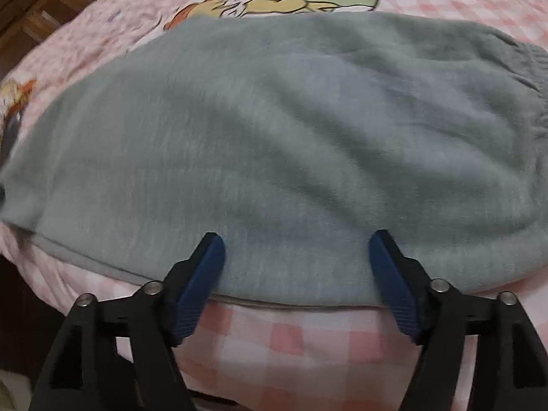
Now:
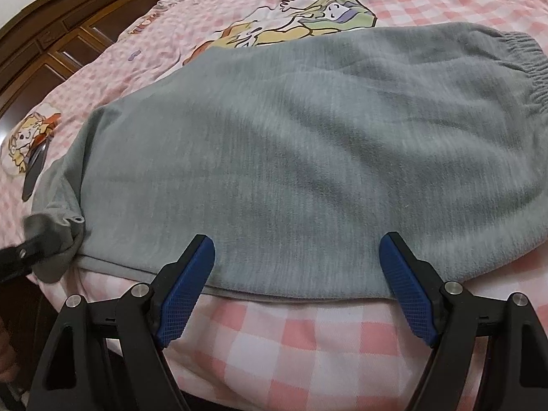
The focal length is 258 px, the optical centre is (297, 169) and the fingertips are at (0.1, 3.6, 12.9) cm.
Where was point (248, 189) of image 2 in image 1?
[235, 187]
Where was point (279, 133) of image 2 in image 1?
[270, 126]
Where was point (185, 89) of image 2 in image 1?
[165, 63]
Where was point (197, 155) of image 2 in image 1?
[177, 143]
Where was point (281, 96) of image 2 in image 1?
[273, 82]
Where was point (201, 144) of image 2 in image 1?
[182, 132]
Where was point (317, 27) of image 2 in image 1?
[314, 0]
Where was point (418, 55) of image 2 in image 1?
[427, 50]
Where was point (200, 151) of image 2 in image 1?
[181, 139]
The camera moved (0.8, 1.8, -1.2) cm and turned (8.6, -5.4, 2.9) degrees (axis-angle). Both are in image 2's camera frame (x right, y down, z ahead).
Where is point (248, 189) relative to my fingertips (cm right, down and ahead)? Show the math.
Same point in image 1: (235, 187)
Lens distortion: small
With the camera's turn undone = (235, 187) rotated by (-8.6, 5.4, -2.9) degrees = (261, 229)
Parallax in y = 229 - 189 = 40 px
Pixels from centre = 229 - 169 = 60 px
Depth = (focal length * move down - pixels from centre * move ahead) / parallax = (258 * 1.8 - 60 * (-1.2)) / 40 = (464.4 - (-72)) / 40 = 536.4 / 40 = 13.4 cm
Right of the camera = (x - centre x) * depth / focal length = (248 - 297) * 13.4 / 258 = -2.5 cm
Down from the camera = (y - centre y) * depth / focal length = (189 - 169) * 13.4 / 258 = 1.0 cm
Offset = (right, down, depth) - fingertips = (-2.5, 1.0, 13.4) - (0.1, 3.6, 12.9) = (-2.6, -2.6, 0.5) cm
Between the fingers? no
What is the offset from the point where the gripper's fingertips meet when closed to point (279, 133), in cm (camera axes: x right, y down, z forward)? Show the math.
Same point in image 1: (270, 126)
Lens distortion: small
With the camera's turn undone = (270, 126) rotated by (-8.6, 5.4, -2.9) degrees = (294, 166)
Parallax in y = 166 - 133 = 33 px
Pixels from centre = 166 - 169 = -3 px
Depth = (focal length * move down - pixels from centre * move ahead) / parallax = (258 * 1.8 - (-3) * (-1.2)) / 33 = (464.4 - 3.6) / 33 = 460.8 / 33 = 14.0 cm
Right of the camera = (x - centre x) * depth / focal length = (279 - 297) * 14.0 / 258 = -1.0 cm
Down from the camera = (y - centre y) * depth / focal length = (133 - 169) * 14.0 / 258 = -2.0 cm
Offset = (right, down, depth) - fingertips = (-1.0, -2.0, 14.0) - (0.1, 3.6, 12.9) = (-1.1, -5.6, 1.1) cm
Between the fingers? no
